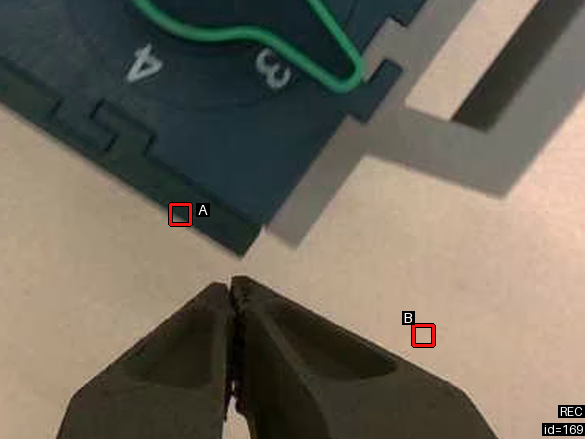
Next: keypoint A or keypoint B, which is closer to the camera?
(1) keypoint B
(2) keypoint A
(2)
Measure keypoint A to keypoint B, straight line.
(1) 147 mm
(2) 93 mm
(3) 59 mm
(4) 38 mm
(1)
